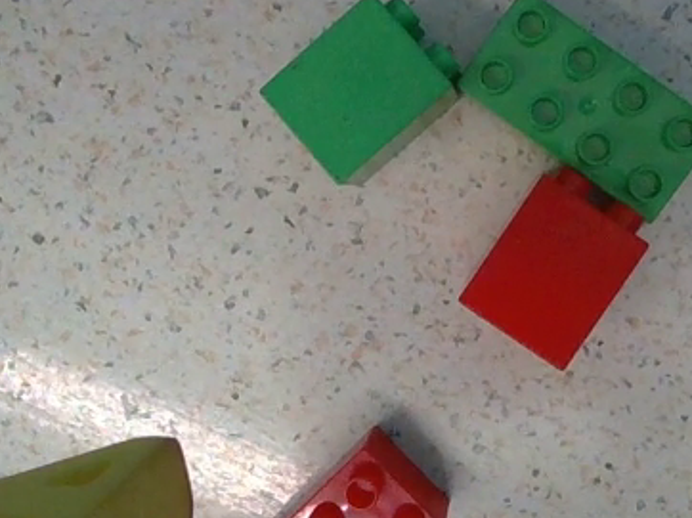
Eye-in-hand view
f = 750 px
### If a finger tracing straight across the picture must touch the red lego @ x=377, y=513 before the green lego @ x=541, y=73, does it start from the left or right?
left

### Suppose the green lego @ x=541, y=73 and the red lego @ x=377, y=513 trade spots. Would the green lego @ x=541, y=73 then be the one farther left in the image?
yes

### If the gripper ignored the item closer to the image's bottom edge, which of the red lego @ x=377, y=513 or the green lego @ x=541, y=73 would it pick?
the green lego

